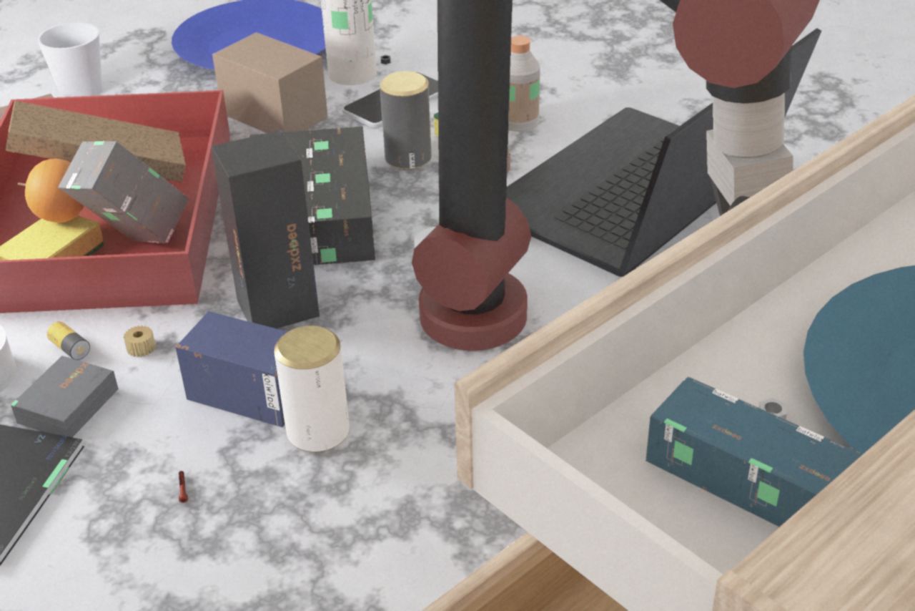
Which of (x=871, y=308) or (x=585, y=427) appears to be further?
(x=871, y=308)

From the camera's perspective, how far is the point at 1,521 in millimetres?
1195

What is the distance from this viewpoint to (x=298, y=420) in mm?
1246

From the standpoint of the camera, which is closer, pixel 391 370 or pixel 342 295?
pixel 391 370

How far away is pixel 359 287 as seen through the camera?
1.497 metres

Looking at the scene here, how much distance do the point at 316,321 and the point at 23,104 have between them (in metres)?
0.530

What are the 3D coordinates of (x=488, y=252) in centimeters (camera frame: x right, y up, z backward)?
(3.4, 5.8, -133.0)

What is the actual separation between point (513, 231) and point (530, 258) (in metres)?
0.173

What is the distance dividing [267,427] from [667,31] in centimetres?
107.8

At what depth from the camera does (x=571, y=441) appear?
0.753 m

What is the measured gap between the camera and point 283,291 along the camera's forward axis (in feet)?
4.626

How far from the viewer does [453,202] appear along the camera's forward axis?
1306 mm

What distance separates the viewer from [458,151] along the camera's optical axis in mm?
1263

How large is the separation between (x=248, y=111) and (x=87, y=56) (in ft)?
0.885

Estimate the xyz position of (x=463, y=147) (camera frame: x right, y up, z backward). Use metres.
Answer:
(0.006, 0.162, -1.259)

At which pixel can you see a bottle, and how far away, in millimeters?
[523,86], 1738 millimeters

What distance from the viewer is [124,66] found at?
6.478 feet
